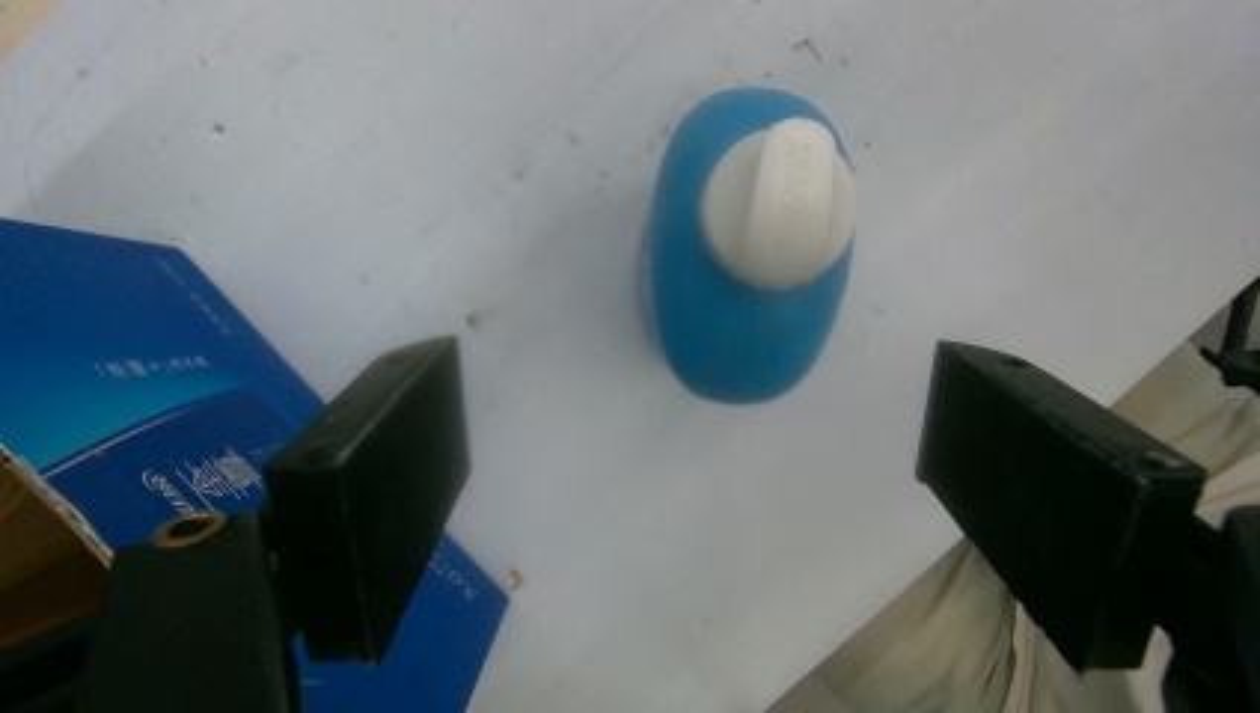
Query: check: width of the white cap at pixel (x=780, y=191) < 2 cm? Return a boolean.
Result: false
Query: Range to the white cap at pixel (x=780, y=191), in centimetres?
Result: 12.8 cm or so.
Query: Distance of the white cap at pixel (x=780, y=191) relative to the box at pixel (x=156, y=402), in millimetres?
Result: approx 224 mm
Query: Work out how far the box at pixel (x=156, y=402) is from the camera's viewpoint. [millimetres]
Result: Looks like 224 mm.
